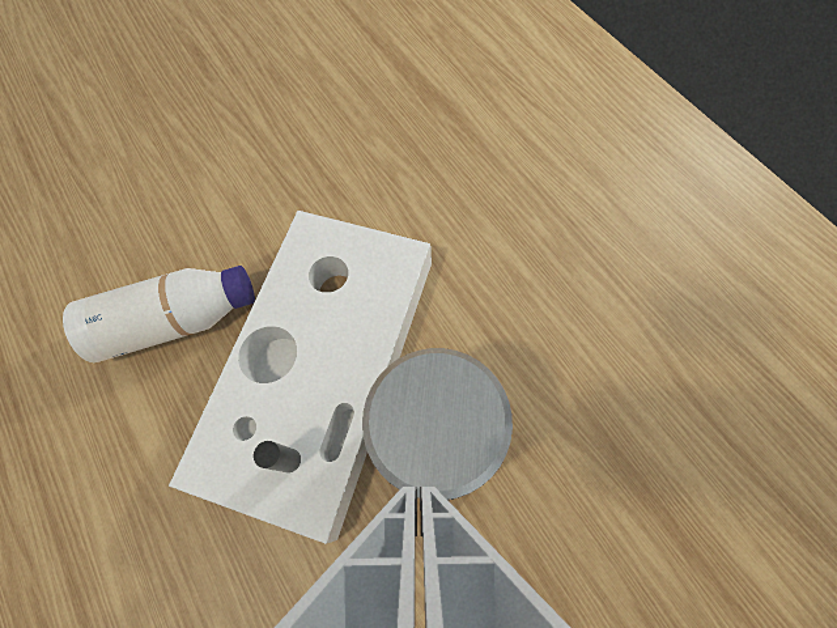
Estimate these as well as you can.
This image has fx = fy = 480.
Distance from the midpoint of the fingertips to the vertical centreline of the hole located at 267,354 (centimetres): 14.6
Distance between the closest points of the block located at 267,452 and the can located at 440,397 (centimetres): 0.9
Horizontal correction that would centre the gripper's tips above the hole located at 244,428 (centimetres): 12.9
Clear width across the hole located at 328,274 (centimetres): 2.9
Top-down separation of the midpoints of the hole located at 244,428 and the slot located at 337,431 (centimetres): 6.1
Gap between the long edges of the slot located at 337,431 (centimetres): 1.4
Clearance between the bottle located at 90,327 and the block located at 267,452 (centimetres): 0.8
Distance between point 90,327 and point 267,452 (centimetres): 17.1
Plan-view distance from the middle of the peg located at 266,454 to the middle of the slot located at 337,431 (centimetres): 3.4
